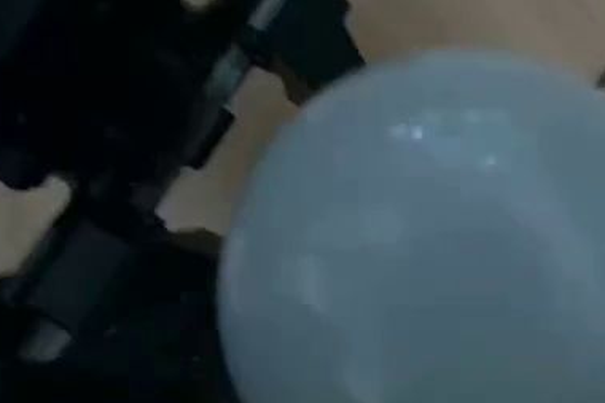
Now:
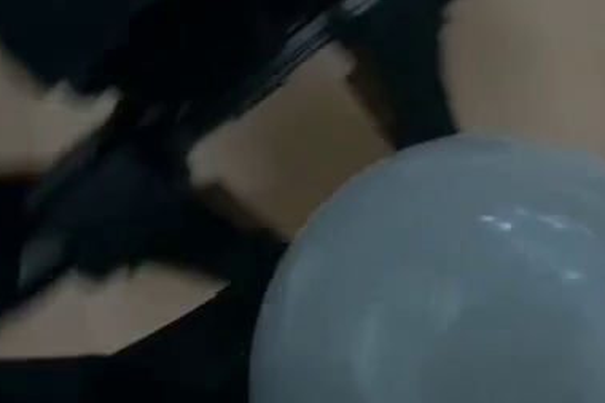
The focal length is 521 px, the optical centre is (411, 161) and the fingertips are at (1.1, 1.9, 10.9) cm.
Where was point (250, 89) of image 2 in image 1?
[197, 131]
